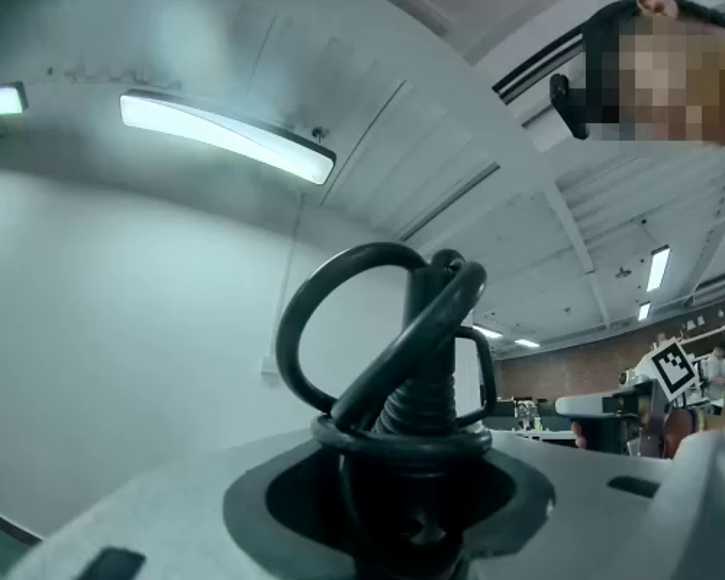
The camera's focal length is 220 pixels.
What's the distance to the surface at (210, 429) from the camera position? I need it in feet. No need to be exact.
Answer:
3
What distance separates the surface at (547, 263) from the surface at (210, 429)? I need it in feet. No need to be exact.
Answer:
12
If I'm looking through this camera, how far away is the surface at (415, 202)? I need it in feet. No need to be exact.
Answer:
6
